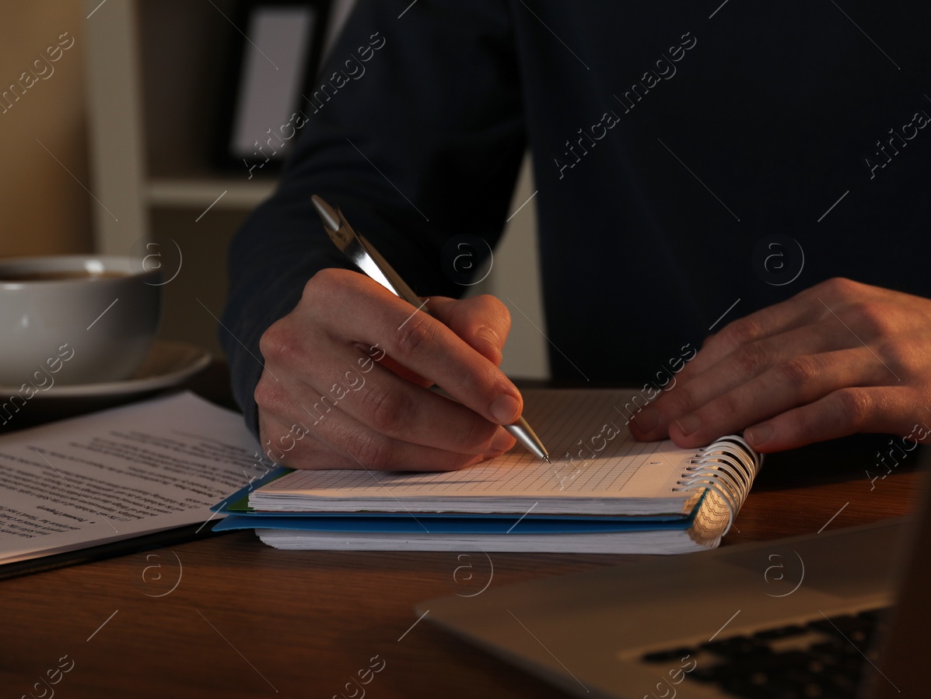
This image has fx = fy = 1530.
The span of the spiral notebook along its longest direction is 19 centimeters.
The longest side of the silver pen is approximately 14 centimeters.
